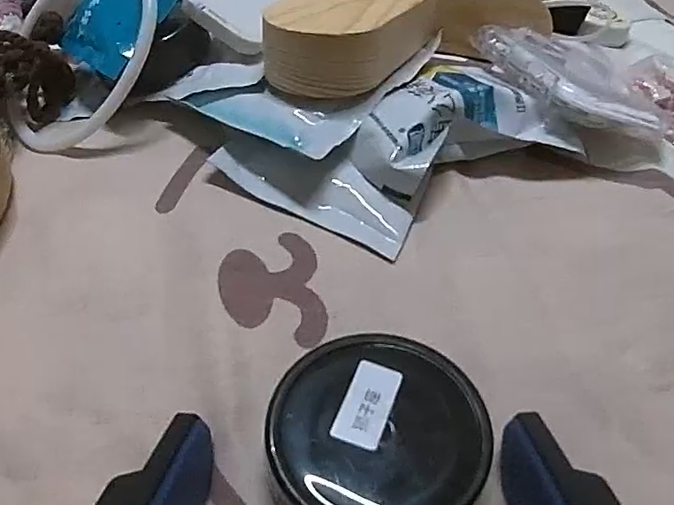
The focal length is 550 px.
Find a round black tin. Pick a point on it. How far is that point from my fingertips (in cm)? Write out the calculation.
Where the fingertips would meet: at (350, 427), depth ≈ 13.1 cm
Round black tin: at (378, 439), depth ≈ 10.8 cm
Ahead = object depth - fingertip depth = 10.8 - 13.1 = -2.3 cm
Right of the fingertips ≈ 0.6 cm
Down from the fingertips ≈ -0.3 cm
Total distance = √(ahead² + right² + down²) = √((-2.3)² + 0.6² + (-0.3)²) = 2.4 cm
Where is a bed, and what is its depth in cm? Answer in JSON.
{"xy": [535, 298], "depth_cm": 15.3}
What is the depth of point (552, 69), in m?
0.18
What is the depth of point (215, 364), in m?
0.13
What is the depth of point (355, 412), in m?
0.11
